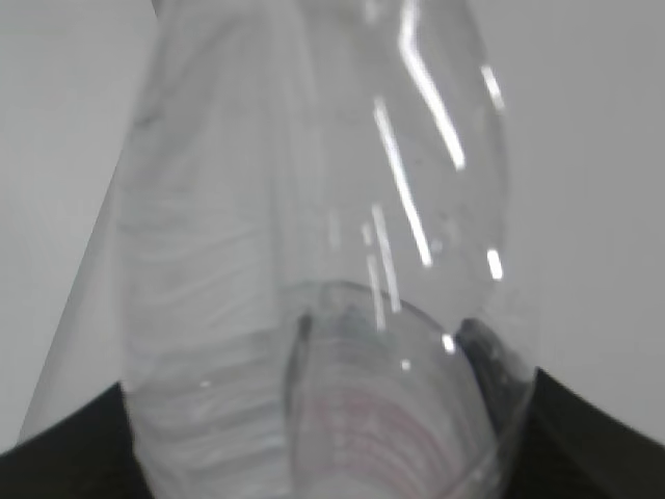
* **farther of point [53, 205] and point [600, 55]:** point [53, 205]
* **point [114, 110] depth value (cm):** 69.7
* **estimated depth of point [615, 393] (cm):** 36.3
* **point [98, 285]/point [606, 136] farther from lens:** point [98, 285]
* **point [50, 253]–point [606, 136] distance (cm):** 53.9
